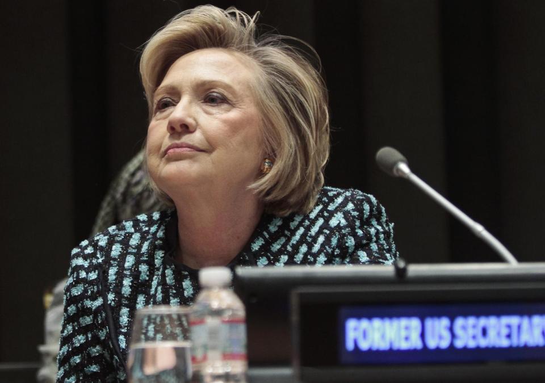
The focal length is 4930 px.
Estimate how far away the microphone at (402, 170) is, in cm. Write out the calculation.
Edge pixels: (378, 150), (515, 264)
Physical span parallel to the image plane ≈ 17.8 cm
Span in pixels = √((515 − 378)² + (264 − 150)²) = 178 px
Distance from the camera = focal length × physical span ÷ span in pixels = 4930 × 17.8 ÷ 178 = 493.0 cm
